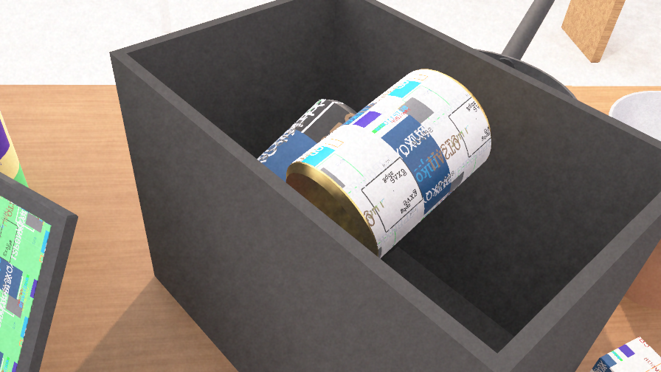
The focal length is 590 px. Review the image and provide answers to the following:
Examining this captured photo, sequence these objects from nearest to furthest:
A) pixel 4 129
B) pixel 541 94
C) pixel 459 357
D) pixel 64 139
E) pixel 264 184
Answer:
pixel 459 357
pixel 264 184
pixel 541 94
pixel 4 129
pixel 64 139

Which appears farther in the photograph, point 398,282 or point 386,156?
point 386,156

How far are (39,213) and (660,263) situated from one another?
0.475 metres

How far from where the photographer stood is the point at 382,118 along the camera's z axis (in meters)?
0.329

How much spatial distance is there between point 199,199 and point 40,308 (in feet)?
0.348

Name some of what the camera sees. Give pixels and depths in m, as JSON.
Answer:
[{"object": "can", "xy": [395, 159], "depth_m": 0.315}]

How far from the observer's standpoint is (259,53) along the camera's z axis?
1.482ft

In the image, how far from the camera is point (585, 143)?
14.44 inches

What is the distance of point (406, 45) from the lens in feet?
1.455

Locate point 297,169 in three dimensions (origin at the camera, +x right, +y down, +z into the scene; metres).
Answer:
(-0.018, -0.009, 0.322)

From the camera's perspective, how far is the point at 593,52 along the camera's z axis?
8.223 ft

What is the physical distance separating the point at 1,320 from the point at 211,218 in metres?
0.132

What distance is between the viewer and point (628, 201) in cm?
36.2

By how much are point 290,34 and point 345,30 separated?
0.166ft

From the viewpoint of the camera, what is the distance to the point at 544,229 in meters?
0.420

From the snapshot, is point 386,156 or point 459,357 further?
point 386,156

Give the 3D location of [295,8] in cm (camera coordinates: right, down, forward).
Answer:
(-2.7, -13.7, 45.3)

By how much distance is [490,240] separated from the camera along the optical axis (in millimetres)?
465
